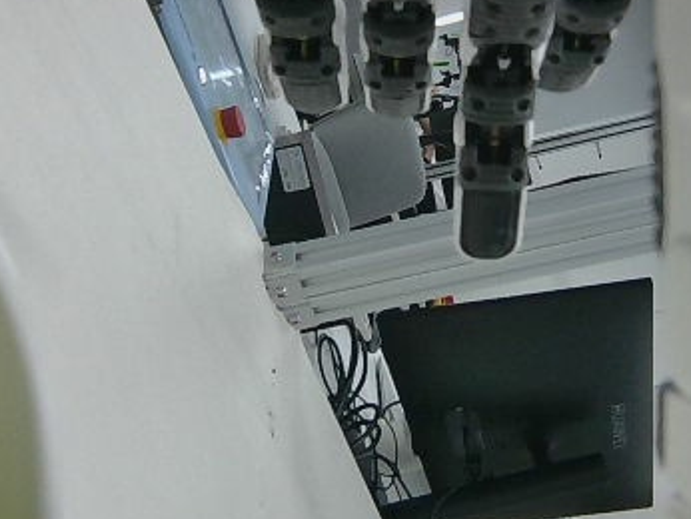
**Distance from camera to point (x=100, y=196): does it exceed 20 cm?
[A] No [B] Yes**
[B] Yes

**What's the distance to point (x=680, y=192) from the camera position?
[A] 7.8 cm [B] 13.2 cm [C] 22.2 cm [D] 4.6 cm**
[A] 7.8 cm

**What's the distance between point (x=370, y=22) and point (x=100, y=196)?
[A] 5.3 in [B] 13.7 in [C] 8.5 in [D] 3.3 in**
[C] 8.5 in

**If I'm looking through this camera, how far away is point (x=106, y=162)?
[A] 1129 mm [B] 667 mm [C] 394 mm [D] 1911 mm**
[C] 394 mm

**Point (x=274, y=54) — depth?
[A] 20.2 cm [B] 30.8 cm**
[A] 20.2 cm

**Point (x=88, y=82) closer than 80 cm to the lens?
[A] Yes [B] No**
[A] Yes

